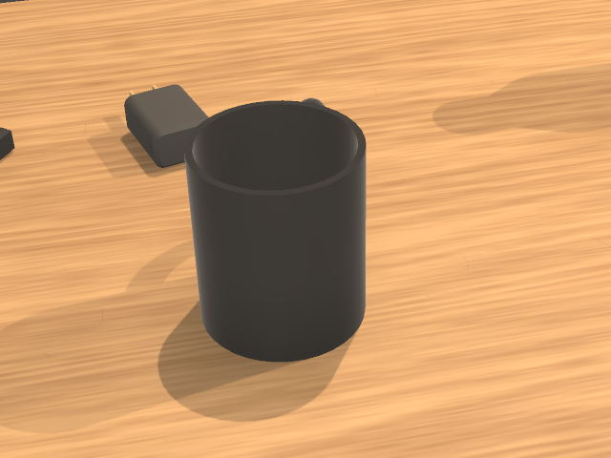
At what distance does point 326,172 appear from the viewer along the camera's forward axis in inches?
17.77

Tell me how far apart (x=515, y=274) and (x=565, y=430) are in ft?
0.298

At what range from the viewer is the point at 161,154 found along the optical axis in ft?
1.780

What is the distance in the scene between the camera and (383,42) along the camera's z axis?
0.655 m

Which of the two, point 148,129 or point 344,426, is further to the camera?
point 148,129

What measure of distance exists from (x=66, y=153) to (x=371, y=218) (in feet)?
0.531

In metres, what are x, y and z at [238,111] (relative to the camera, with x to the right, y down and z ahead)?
(-0.026, -0.046, 0.438)

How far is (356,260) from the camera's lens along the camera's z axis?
427 millimetres

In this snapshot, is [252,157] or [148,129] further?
[148,129]

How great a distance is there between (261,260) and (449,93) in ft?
0.767

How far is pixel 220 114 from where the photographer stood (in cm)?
43.6

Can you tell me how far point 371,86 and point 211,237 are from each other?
0.227 m

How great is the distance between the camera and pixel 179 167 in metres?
0.550

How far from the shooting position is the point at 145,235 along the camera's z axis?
0.505m

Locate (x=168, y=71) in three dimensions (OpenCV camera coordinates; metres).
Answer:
(-0.077, -0.089, 0.633)

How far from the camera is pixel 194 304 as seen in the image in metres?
0.464

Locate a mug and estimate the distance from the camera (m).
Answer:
[279, 240], 0.400 m

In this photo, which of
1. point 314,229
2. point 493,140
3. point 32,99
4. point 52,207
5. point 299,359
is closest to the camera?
point 314,229
